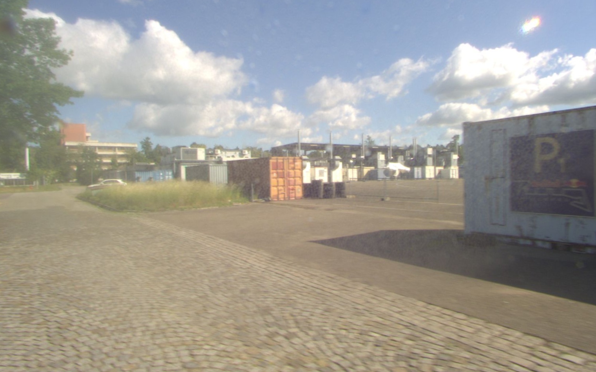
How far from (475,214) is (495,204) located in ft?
1.78

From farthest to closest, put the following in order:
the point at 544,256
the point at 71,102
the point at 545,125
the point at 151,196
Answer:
the point at 71,102 > the point at 151,196 > the point at 545,125 > the point at 544,256

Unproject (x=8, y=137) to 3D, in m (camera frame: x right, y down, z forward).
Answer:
(-22.38, -3.63, 29.60)

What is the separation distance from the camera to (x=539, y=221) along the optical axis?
7.59 meters

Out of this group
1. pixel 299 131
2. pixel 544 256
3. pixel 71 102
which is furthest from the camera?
pixel 299 131

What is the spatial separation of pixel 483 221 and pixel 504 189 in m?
0.81

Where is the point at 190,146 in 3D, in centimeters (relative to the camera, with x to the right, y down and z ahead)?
(-1501, -527, 5366)

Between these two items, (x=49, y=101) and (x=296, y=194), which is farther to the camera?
(x=49, y=101)

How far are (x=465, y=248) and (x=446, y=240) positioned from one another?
0.84m

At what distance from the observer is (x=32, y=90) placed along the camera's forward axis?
27.3 m

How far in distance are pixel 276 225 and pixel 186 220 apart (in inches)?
161

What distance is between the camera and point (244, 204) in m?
20.7

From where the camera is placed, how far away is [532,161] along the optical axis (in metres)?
7.61

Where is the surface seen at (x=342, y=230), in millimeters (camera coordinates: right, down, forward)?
(1204, 1162, 10511)

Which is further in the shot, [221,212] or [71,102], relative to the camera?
[71,102]

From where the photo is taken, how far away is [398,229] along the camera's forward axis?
10403 mm

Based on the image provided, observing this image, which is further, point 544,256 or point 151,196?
point 151,196

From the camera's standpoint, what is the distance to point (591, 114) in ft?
22.4

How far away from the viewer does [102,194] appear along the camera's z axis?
2907 cm

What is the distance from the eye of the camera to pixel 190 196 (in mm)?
20035

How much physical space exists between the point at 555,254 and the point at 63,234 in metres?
11.5

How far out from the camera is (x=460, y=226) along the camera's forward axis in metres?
10.8

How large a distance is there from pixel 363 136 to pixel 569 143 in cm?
6970
